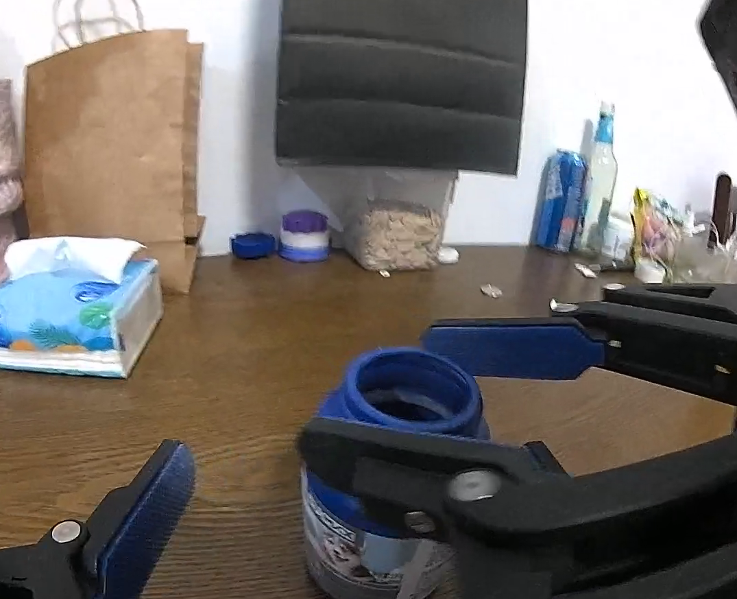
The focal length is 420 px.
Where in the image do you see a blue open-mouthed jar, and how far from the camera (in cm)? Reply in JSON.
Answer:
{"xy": [366, 560], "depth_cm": 11.5}

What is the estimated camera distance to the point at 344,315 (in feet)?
1.245

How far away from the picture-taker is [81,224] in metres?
0.355

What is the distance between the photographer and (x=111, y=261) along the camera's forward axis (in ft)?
0.859

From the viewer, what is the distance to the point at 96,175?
0.342m

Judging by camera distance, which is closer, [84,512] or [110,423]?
[84,512]

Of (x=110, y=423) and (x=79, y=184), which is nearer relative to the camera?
(x=110, y=423)

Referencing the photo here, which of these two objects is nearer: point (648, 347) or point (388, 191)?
point (648, 347)

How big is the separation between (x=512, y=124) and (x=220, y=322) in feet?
1.156

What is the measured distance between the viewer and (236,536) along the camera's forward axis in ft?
0.546

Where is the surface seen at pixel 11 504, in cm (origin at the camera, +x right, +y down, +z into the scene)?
(-19.0, 10.6, 14.4)

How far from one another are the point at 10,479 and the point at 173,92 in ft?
1.150

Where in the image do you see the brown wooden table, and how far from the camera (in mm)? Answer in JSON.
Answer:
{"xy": [232, 385], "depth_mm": 271}

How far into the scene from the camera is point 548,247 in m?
0.646

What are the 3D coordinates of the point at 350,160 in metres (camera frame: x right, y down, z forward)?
(-0.016, -0.133, 0.389)

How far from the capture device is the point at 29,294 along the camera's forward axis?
0.234 metres

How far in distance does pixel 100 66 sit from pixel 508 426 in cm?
48.0

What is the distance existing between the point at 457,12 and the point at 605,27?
1.398 feet

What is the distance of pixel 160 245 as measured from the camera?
371mm
